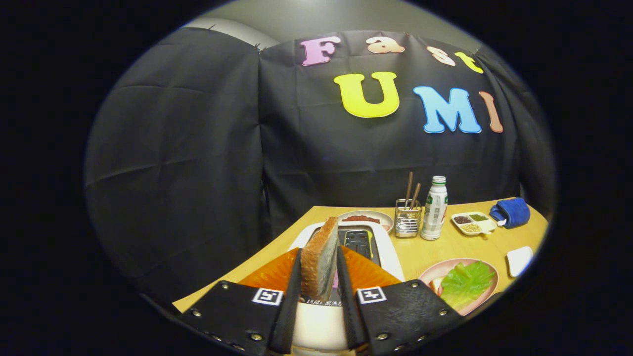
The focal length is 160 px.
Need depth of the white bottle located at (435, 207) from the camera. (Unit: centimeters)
approx. 33.3 centimeters
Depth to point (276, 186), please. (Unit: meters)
approx. 0.823 meters
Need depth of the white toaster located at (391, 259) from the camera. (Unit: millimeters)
approx. 131 millimeters
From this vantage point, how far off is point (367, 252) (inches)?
approx. 6.0 inches
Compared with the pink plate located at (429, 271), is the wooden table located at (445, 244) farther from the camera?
yes
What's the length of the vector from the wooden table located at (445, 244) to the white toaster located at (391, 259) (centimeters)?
approx. 33.9 centimeters
